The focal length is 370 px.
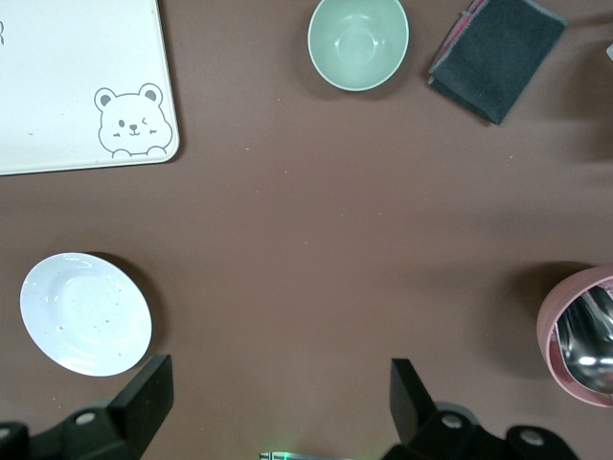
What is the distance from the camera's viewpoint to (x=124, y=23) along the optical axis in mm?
509

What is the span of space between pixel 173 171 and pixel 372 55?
0.329 m

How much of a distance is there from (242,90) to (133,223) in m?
0.273

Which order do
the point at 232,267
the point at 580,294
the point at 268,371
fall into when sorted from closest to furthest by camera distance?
the point at 580,294, the point at 232,267, the point at 268,371

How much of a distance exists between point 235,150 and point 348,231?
0.675 feet

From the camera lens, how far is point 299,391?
0.645m

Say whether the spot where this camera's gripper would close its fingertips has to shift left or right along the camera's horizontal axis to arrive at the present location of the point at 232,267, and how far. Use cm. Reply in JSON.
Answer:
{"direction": "left", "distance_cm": 11.2}

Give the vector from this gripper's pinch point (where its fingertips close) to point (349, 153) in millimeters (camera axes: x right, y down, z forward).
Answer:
(68, -171, 368)

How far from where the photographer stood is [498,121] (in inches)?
19.32

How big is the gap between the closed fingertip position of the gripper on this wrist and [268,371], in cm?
51.2

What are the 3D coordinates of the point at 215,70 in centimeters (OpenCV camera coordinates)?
(-13.0, -22.6, 51.7)

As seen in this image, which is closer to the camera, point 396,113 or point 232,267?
point 396,113

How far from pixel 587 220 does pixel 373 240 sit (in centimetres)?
30.6

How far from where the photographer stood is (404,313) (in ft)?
1.932

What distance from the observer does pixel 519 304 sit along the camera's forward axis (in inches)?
22.35

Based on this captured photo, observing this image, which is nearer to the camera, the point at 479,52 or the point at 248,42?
the point at 479,52

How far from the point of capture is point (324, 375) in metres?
0.631

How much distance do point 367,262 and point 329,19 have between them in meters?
0.338

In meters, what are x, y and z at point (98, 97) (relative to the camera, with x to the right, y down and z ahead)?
(-0.309, -0.197, 0.539)

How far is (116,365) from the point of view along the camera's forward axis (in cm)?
63.1

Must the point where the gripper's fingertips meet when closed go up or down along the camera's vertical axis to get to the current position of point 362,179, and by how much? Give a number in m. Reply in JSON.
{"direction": "up", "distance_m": 0.135}

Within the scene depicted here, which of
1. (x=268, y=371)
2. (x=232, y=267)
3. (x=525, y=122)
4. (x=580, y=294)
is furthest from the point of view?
(x=268, y=371)

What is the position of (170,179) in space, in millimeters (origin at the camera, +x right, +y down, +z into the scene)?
(-212, -79, 565)

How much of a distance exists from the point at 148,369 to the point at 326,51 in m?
0.455

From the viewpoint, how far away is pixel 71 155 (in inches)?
22.32

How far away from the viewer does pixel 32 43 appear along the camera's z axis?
20.76 inches

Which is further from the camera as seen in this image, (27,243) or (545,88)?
(27,243)
